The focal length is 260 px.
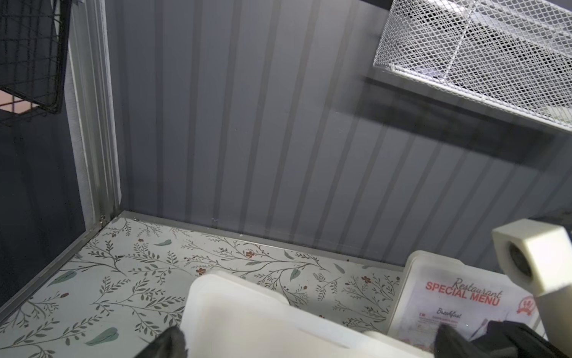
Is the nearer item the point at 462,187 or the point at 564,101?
the point at 564,101

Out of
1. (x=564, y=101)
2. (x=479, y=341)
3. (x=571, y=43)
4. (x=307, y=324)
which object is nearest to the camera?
(x=307, y=324)

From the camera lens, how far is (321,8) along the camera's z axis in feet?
1.28

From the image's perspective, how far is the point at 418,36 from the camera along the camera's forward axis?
281mm

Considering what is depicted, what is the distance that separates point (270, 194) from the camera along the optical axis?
52.0cm

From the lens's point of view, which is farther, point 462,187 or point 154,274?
point 462,187

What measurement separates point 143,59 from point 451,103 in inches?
20.19

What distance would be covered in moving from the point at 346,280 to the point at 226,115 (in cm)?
36.2

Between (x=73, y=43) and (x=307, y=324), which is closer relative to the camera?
(x=307, y=324)

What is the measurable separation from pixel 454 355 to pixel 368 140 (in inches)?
16.57

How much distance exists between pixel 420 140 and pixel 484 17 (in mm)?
207

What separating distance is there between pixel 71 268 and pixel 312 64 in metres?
0.46

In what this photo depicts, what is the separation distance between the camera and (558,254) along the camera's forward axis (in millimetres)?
111

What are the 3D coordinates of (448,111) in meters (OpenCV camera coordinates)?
(0.290, -0.111, 0.439)

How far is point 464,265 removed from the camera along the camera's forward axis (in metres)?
0.23

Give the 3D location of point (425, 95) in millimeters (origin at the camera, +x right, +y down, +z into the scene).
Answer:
(242, -133, 430)

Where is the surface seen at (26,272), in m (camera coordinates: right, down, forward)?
(-0.361, 0.123, 0.384)

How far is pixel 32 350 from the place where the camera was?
11.86 inches

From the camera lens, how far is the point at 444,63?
0.949 feet

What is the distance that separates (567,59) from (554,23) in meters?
0.05

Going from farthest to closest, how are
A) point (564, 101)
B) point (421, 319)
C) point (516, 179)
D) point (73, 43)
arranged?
1. point (516, 179)
2. point (73, 43)
3. point (564, 101)
4. point (421, 319)

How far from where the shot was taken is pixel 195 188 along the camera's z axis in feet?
1.71

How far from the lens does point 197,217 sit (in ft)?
1.79
